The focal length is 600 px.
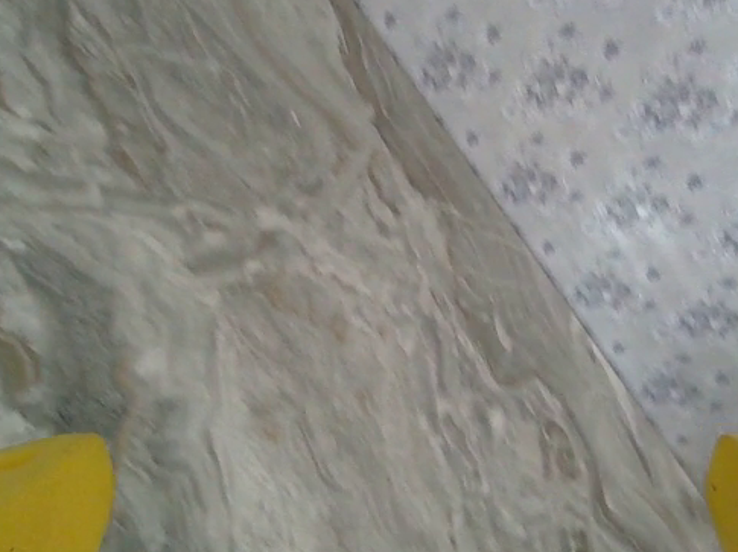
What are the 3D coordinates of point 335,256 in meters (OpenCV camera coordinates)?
(-0.020, -0.012, 0.363)

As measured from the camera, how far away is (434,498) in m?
0.348

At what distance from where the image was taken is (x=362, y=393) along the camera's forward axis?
0.340 meters

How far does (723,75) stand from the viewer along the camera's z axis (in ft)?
1.246

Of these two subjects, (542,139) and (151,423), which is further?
(542,139)

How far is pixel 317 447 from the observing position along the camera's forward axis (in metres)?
0.309

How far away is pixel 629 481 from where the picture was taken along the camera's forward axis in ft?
1.619

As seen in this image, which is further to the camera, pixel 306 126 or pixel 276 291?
pixel 306 126

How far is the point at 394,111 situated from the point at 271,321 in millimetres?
217

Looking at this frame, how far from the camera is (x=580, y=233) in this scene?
0.491 metres

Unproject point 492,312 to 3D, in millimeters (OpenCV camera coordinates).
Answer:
(93, 27, 448)

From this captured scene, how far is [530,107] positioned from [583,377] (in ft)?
0.757

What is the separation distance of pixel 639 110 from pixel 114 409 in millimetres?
385

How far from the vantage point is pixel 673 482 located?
543 mm

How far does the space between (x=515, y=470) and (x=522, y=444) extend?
0.022 meters

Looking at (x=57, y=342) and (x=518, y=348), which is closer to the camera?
(x=57, y=342)

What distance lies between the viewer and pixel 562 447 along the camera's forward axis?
447mm

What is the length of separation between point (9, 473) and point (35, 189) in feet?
0.706

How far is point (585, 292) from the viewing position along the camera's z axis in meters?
0.520

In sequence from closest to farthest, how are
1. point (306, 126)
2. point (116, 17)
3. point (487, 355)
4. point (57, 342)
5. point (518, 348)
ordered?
point (57, 342) < point (116, 17) < point (306, 126) < point (487, 355) < point (518, 348)

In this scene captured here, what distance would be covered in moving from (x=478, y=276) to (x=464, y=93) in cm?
15.0

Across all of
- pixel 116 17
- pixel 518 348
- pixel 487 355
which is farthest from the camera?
pixel 518 348

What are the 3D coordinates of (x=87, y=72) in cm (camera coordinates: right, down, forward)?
(-13.9, -10.1, 29.5)
